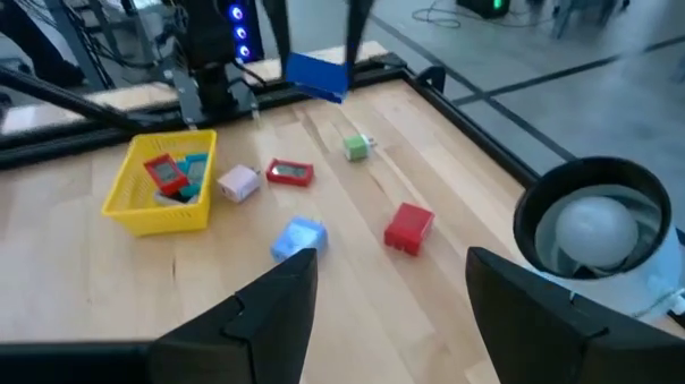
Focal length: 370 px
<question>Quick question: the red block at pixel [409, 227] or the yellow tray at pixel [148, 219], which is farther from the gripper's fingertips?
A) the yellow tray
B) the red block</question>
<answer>A) the yellow tray</answer>
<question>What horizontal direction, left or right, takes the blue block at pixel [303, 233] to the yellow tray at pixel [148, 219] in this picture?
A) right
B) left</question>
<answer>B) left</answer>
